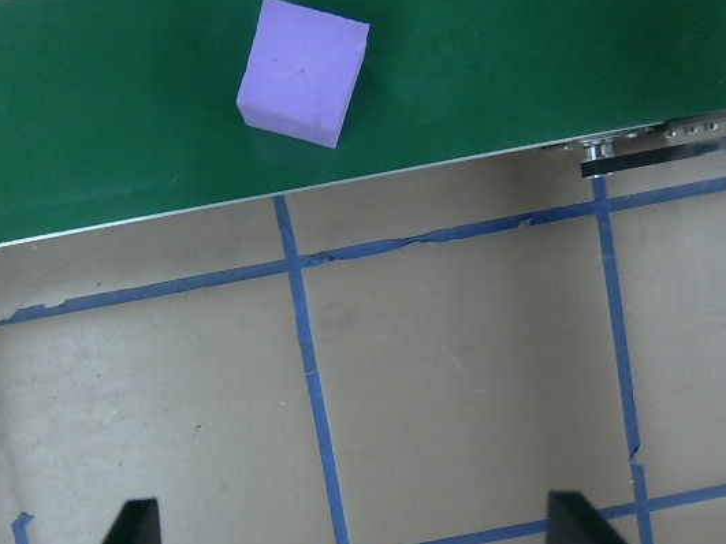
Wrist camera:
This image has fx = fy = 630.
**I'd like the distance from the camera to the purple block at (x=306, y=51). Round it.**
35 cm

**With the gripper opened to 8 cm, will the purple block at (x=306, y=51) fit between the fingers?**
Yes

